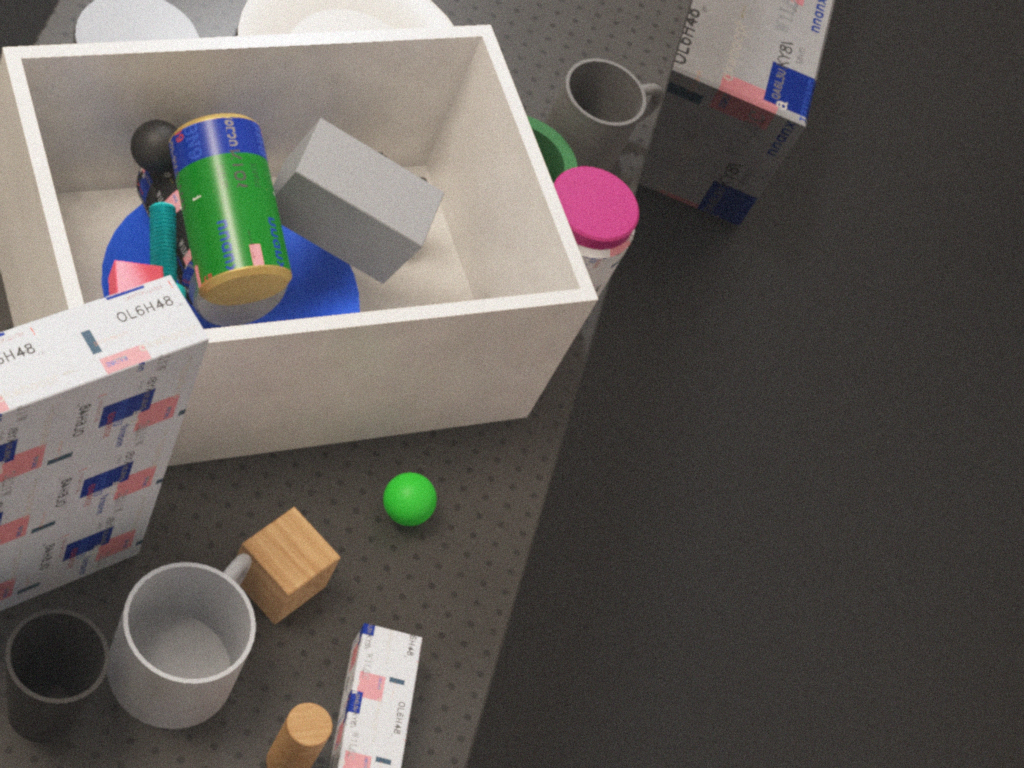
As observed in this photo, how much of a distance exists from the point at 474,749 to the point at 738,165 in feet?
2.79

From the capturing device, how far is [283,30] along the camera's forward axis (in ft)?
5.66

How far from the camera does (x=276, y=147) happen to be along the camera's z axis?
5.278ft

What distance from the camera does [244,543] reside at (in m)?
1.41

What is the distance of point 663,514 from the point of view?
7.735ft

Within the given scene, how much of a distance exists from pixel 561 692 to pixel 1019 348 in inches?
34.51

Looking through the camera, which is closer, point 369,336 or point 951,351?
point 369,336

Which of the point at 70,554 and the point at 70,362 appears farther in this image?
the point at 70,554

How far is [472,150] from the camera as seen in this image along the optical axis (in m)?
1.61

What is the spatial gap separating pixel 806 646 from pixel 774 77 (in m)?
0.70

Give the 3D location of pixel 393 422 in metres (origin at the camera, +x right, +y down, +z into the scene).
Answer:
(-0.091, 0.029, 1.531)

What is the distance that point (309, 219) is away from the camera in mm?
1480

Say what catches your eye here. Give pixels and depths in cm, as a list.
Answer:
- mug (604, 102): 176.3 cm

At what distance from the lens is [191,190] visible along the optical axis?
1.39 m

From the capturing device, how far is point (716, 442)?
2437mm

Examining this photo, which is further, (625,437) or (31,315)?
(625,437)

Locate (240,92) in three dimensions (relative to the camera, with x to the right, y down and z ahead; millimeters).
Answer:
(-207, -223, 1531)

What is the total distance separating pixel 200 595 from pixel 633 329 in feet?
3.88
